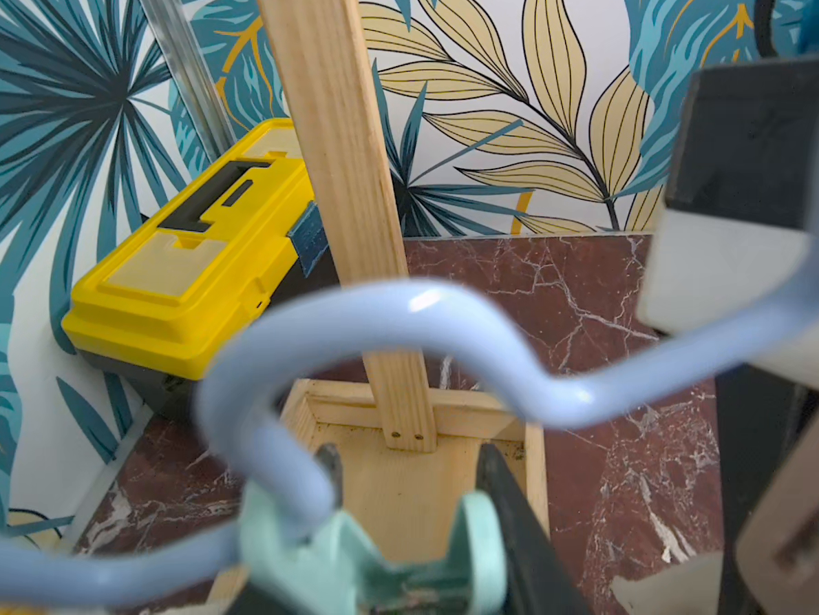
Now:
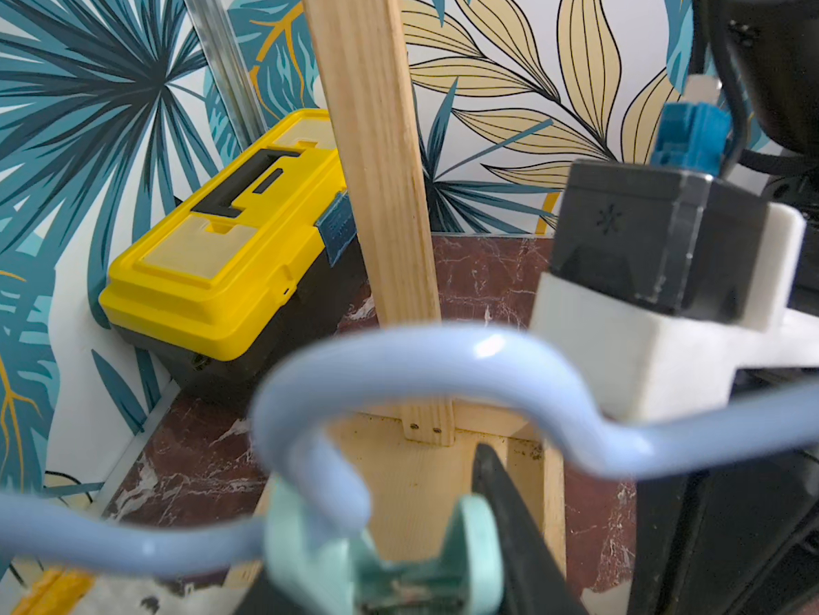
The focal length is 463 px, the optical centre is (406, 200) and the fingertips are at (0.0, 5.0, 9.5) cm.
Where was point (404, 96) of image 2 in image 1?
[367, 98]
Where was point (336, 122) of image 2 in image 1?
[299, 128]
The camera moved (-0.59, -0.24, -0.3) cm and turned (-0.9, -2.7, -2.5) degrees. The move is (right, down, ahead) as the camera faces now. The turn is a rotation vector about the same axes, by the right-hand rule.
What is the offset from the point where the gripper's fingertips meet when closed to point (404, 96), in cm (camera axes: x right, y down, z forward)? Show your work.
In image 1: (367, 98)
Lens distortion: small
Without the rotation = (367, 98) rotated by (0.9, 2.7, 2.5) degrees = (393, 89)
Shift in x = 393 - 404 = -11 px
Pixels from centre = 393 - 406 = -13 px
Depth = (focal length × move right - pixels from centre × move ahead) / shift = (463 × (-0.59) - (-13) × (-0.3)) / (-11) = (-273.17 - 3.9) / (-11) = -277.07 / (-11) = 25.2 cm
Right of the camera ≈ -0.1 cm
Down from the camera ≈ -5.3 cm
From the fingertips = (right, down, depth) - fingertips = (-0.1, -5.3, 25.2) - (0.0, 5.0, 9.5) = (-0.1, -10.3, 15.7) cm
Between the fingers? no
